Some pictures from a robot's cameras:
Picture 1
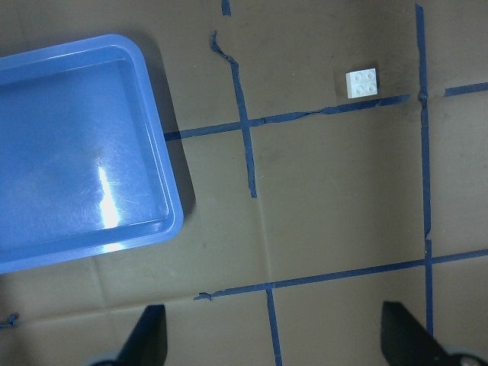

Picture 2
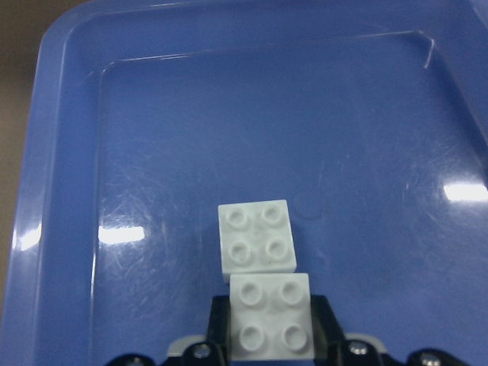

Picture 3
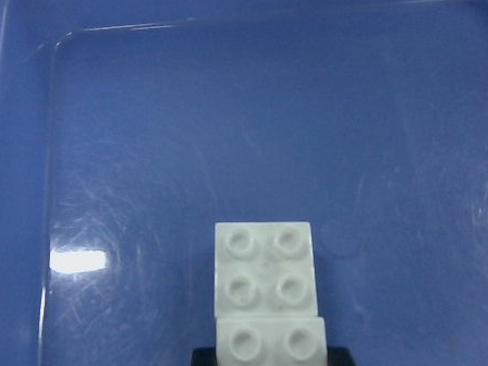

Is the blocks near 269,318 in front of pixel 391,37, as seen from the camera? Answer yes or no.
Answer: yes
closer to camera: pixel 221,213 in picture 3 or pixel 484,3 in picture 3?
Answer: pixel 221,213 in picture 3
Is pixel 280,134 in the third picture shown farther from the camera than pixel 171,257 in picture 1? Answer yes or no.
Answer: no
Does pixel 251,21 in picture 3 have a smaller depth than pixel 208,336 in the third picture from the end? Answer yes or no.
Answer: yes
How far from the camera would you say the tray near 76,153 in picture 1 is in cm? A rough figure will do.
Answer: ~47 cm
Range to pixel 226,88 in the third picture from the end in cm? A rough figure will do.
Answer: ~45 cm
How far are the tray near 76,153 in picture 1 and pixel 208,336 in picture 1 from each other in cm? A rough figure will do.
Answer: ~33 cm
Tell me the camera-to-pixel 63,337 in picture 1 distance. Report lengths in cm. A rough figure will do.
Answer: ~54 cm
